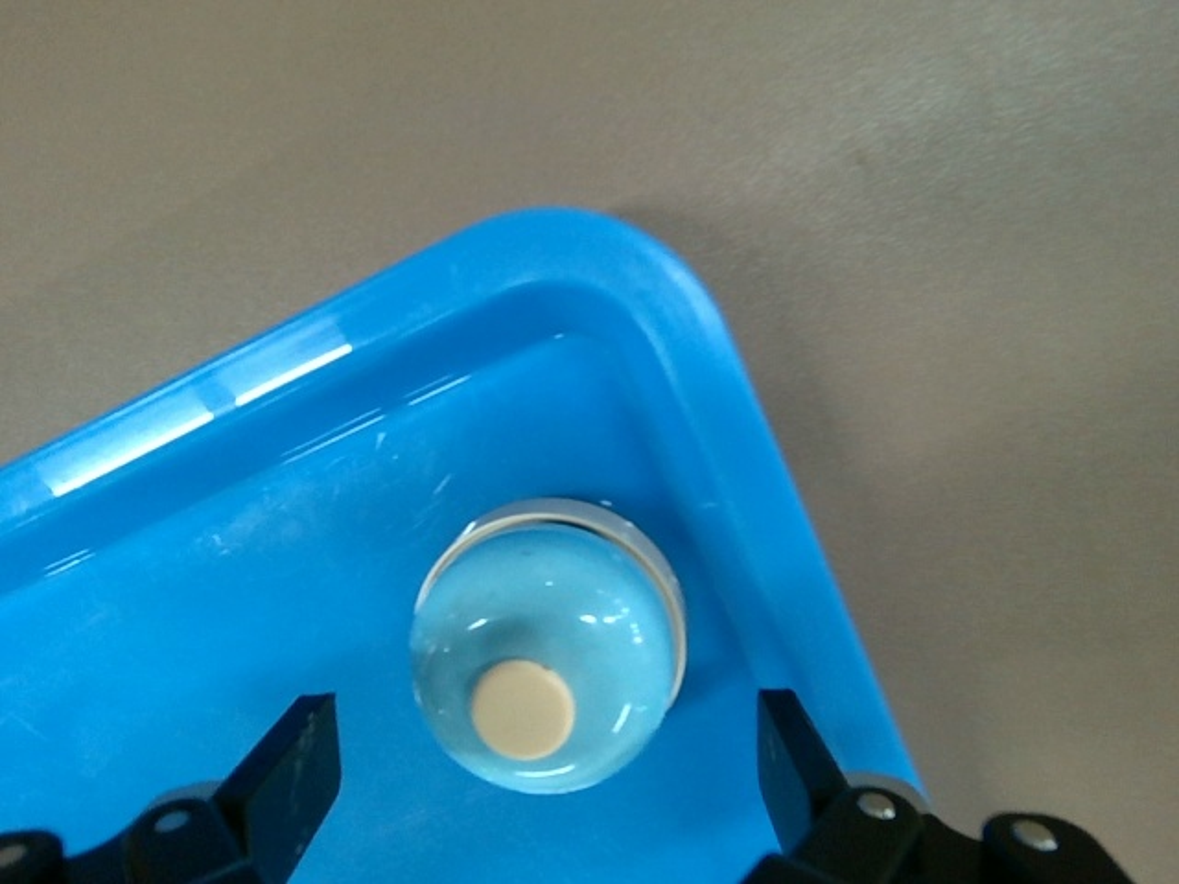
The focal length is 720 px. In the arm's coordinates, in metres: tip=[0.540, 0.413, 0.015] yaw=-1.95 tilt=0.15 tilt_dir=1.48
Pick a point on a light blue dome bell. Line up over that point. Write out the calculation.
Light blue dome bell: pixel (549, 643)
Going straight down, the gripper lands at: (546, 704)
Gap right in the image ≈ 0.006 m
Gap up in the image ≈ 0.025 m
Image right, in the arm's axes = (cos(yaw), sin(yaw)) = (cos(-1.95), sin(-1.95)) = (-0.370, -0.929)
Image up, in the arm's axes = (-sin(yaw), cos(yaw)) = (0.929, -0.370)
Move = gap right × image right + gap up × image up = 0.006 × (-0.370, -0.929) + 0.025 × (0.929, -0.370) = (0.021, -0.015) m
Goal = tip + move = (0.540, 0.413) + (0.021, -0.015) = (0.561, 0.398) m
Length of the move = √(0.021² + (-0.015)²) = 0.026 m
Lined up already (within 0.02 m)? 0.026 ≥ 0.02, so no
